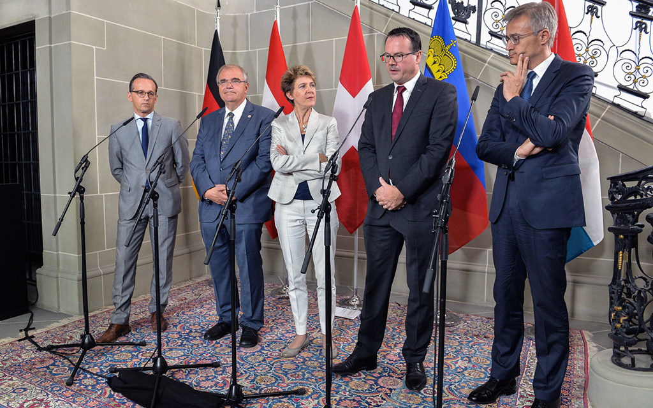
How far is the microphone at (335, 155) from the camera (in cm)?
225.8
